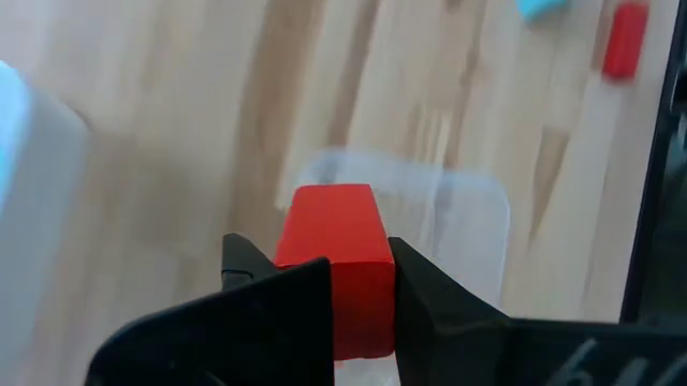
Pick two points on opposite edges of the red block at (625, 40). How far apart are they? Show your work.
Real size ~ 2.8 cm
Opposite edges: (610, 37), (640, 43)
Size in pixels = sqrt((640 - 610)**2 + (43 - 37)**2) = 31 px
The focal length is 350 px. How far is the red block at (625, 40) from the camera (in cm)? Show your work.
Distance from the camera = focal length * real size / size in pixels = 350 * 2.8 / 31 = 31.6 cm
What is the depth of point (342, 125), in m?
0.280
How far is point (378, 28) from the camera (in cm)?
28.7
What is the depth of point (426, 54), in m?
0.297
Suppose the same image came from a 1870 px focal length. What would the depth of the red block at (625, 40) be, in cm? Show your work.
Distance from the camera = focal length * real size / size in pixels = 1870 * 2.8 / 31 = 168.9 cm
